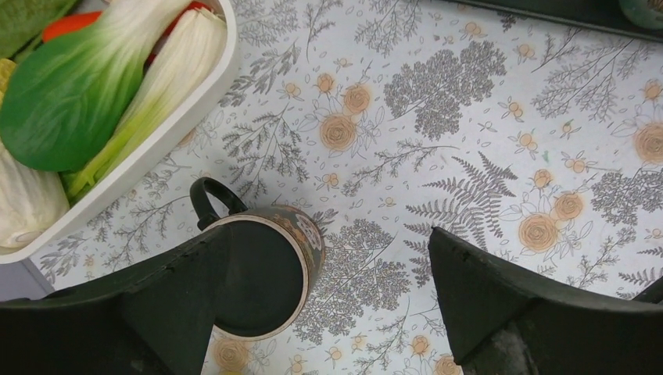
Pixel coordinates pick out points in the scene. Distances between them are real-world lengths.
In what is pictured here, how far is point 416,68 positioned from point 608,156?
21.9 centimetres

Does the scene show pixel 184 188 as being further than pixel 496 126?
Yes

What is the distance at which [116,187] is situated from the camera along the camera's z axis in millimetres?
331

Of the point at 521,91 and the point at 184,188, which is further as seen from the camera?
the point at 184,188

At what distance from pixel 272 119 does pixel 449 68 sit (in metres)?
0.198

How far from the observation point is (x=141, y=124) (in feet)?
1.163

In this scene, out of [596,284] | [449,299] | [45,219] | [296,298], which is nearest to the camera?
[449,299]

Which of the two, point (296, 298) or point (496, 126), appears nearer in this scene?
point (296, 298)

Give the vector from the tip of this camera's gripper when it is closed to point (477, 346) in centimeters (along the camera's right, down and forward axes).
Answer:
(4.4, 2.7, -5.2)

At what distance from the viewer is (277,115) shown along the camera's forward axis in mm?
372

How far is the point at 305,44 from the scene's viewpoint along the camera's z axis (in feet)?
1.207

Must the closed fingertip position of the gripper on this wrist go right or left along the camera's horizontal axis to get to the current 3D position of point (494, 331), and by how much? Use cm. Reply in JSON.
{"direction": "right", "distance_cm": 4.5}

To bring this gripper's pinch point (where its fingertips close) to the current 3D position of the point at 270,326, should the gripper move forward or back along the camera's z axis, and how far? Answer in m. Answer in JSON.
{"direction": "forward", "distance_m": 0.114}

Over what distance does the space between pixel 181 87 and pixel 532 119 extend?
1.196ft

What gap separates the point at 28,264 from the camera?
1.336 feet

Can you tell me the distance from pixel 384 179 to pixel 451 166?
0.072 meters

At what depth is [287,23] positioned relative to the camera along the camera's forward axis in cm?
36.9

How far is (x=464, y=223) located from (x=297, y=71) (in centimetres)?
24.5

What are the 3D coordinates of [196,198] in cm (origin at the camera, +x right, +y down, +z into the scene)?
(-12.2, 0.6, 30.0)

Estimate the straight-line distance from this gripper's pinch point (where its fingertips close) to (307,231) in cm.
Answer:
16.3

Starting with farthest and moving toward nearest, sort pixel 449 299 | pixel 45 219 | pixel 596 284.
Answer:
1. pixel 596 284
2. pixel 45 219
3. pixel 449 299

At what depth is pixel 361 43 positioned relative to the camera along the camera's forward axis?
36.3 cm

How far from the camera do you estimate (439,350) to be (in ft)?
1.192

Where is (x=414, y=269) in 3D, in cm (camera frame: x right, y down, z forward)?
(8.8, 8.5, 36.4)

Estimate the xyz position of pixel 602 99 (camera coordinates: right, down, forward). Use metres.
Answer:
(0.278, -0.095, 0.344)

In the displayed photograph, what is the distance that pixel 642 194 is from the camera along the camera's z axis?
0.342 metres

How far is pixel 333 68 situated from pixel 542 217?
0.273 metres
